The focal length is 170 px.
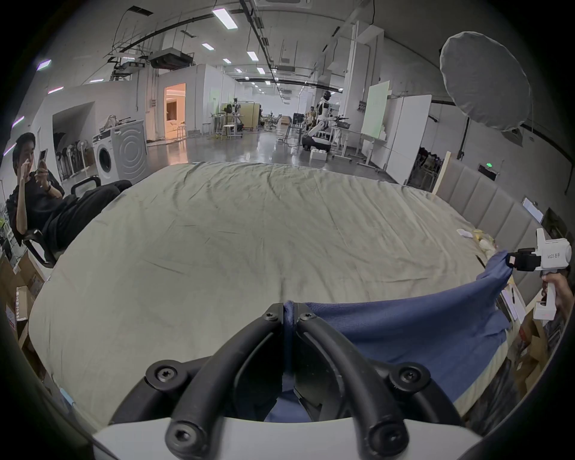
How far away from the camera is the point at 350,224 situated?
0.498m

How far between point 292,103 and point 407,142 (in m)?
5.256

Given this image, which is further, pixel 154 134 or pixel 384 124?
pixel 154 134

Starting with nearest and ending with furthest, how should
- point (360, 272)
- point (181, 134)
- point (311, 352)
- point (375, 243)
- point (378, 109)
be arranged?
point (311, 352), point (360, 272), point (375, 243), point (378, 109), point (181, 134)

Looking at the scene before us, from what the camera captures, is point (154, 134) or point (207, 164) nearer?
point (207, 164)

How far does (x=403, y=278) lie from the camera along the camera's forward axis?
34.0cm

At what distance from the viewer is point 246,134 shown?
5349 mm

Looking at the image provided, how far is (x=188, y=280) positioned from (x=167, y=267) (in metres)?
0.066

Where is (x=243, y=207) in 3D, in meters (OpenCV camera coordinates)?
(-0.135, -0.070, 0.500)

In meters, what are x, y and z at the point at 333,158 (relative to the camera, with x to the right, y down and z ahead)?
(1.052, -1.664, 3.620)

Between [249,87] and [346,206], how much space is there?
7.569m

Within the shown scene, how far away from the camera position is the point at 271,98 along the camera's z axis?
551.8cm

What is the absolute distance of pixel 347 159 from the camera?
365.5 cm

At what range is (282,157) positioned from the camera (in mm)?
3235

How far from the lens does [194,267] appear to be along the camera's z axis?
30.3 cm

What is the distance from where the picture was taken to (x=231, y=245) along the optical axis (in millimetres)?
369

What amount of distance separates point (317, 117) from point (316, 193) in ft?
12.170

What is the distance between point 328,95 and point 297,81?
146.99 inches

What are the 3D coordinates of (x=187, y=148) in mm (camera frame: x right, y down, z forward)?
(-2678, -2198, 3700)

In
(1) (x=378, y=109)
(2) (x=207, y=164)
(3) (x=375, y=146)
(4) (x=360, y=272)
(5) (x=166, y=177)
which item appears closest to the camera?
(4) (x=360, y=272)

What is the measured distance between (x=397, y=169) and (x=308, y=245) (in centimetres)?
326.9

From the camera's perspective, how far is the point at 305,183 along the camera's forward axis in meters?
0.726

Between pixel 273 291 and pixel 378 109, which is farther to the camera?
pixel 378 109
